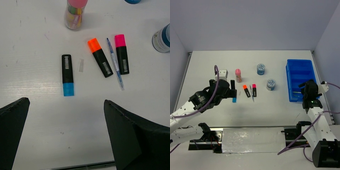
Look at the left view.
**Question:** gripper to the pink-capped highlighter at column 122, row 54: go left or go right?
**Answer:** Right.

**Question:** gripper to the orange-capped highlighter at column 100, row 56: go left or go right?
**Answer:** Right.

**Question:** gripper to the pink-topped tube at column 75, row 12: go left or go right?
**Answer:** Right.

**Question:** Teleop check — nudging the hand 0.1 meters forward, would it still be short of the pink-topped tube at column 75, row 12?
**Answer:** Yep

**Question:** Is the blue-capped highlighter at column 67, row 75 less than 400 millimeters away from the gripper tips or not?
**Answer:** Yep

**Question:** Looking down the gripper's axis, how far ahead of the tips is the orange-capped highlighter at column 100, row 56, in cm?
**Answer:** 20.0 centimeters or so.

